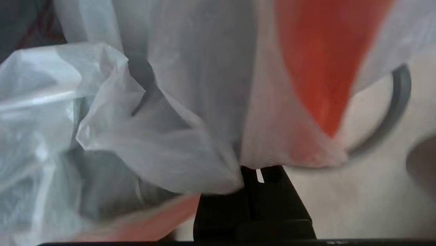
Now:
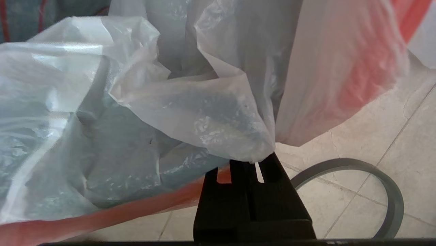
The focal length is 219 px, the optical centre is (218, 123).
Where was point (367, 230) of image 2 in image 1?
[367, 117]
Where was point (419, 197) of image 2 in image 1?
[433, 71]
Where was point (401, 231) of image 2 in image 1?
[406, 114]
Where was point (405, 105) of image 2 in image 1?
out of view
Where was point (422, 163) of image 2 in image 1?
out of view
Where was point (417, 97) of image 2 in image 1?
out of view
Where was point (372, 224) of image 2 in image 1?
[374, 110]
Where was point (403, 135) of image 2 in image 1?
out of view
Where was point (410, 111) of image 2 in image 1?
out of view
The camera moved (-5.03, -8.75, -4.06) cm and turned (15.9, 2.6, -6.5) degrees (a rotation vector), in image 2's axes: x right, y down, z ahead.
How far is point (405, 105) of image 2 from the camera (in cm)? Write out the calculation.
Match in image 1: out of view, so can't triangulate
Estimated depth ≈ 35.4 cm
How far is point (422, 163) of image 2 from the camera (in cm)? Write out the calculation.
Match in image 1: out of view, so can't triangulate
Estimated depth ≈ 39.3 cm
